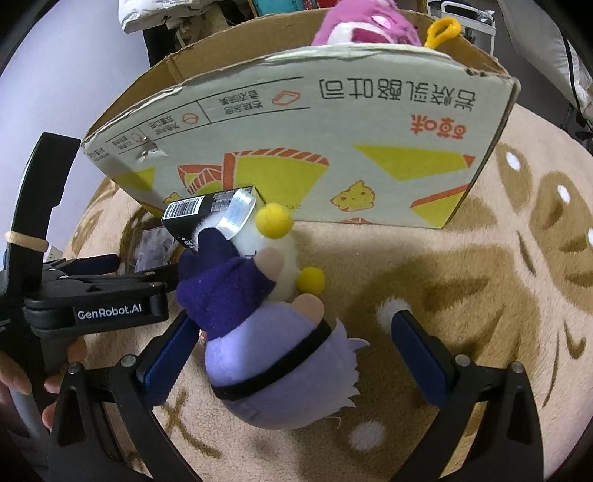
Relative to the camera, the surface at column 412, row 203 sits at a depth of 4.5 inches.
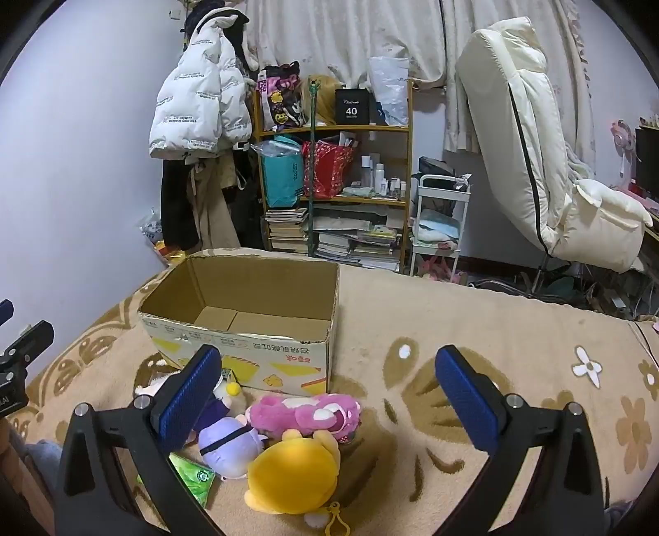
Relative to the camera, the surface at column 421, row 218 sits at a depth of 38.5 inches.
